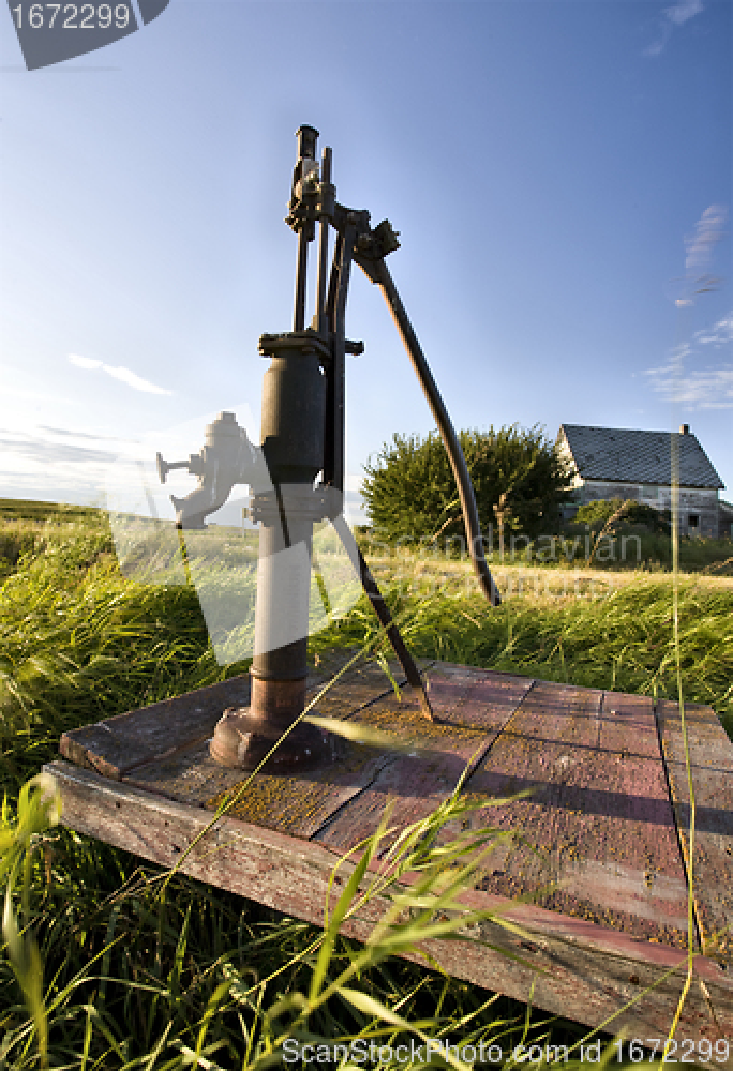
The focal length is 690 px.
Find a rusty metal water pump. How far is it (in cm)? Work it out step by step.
Pixel: (305, 468)
Opposite edges: (279, 763), (311, 127)
Apparent size = sqrt((311 - 279)**2 + (763 - 127)**2) = 637 px
True size ~ 133.6 cm
Distance = focal length * true size / apparent size = 690 * 133.6 / 637 = 144.7 cm
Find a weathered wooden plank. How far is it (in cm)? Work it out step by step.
Pixel: (200, 716)
Opposite edges: (63, 755), (393, 665)
Apparent size = sqrt((393 - 63)**2 + (755 - 665)**2) = 342 px
True size ~ 76.6 cm
Distance = focal length * true size / apparent size = 690 * 76.6 / 342 = 154.5 cm
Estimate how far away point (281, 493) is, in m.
1.433
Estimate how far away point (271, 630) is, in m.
1.453
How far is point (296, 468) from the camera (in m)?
1.432
